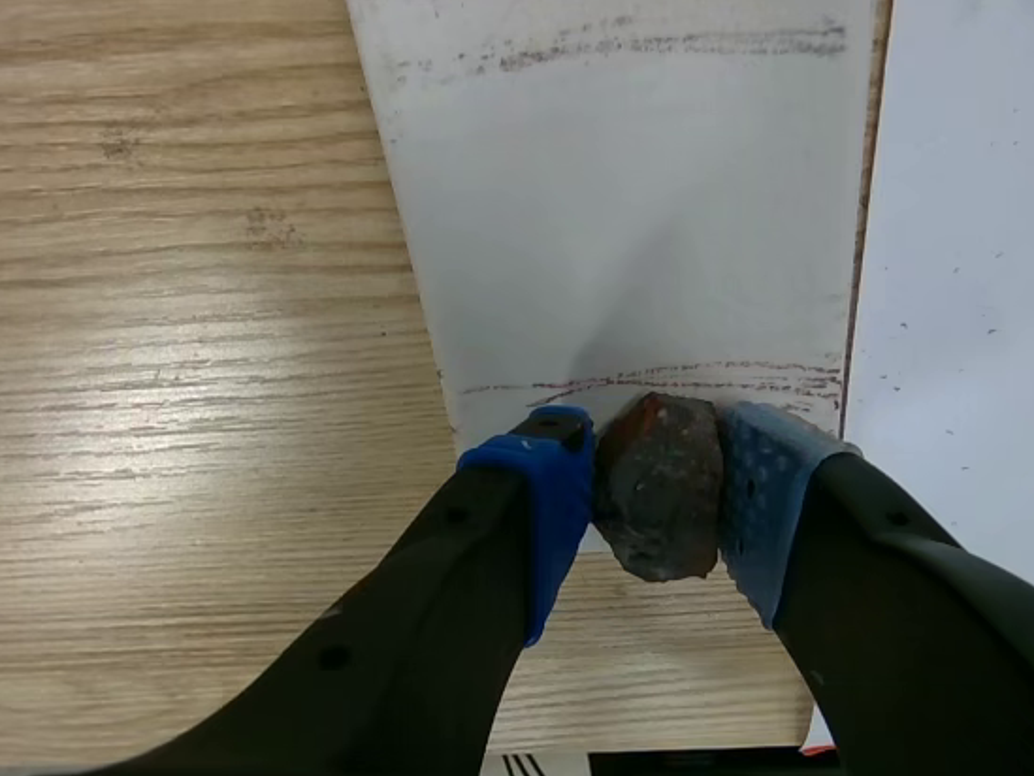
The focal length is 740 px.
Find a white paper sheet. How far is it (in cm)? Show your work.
Pixel: (624, 157)
Opposite edges: (402, 212), (856, 212)
Size in the image = 856 − 402 = 454 px
True size ≈ 6.5 cm
Depth = focal length × true size / size in the image = 740 × 6.5 / 454 = 10.6 cm
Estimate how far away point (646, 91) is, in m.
0.095
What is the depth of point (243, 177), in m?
0.111
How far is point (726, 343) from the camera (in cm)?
11.7
